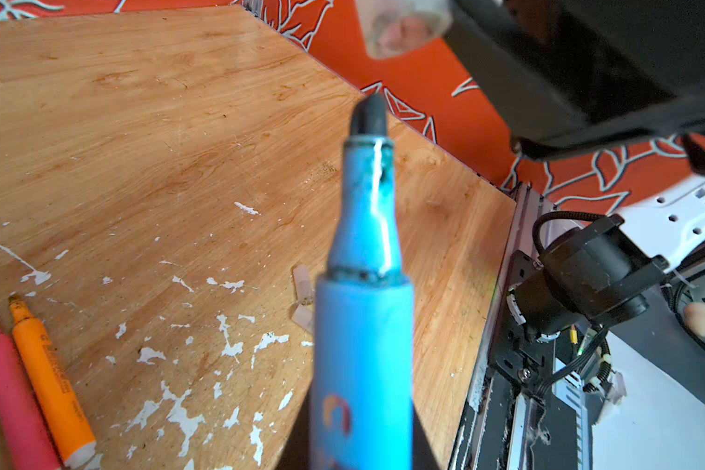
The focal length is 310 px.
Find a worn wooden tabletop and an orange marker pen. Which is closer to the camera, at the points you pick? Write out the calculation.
Worn wooden tabletop: at (89, 127), depth ~ 35.2 cm
Orange marker pen: at (51, 374), depth ~ 20.4 cm
Compare the depths: 20.4 < 35.2
Answer: orange marker pen
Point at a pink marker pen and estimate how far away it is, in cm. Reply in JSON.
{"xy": [14, 397], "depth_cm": 19.3}
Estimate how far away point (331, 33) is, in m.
0.71
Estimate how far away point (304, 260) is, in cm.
34.0
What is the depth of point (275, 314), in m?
0.29
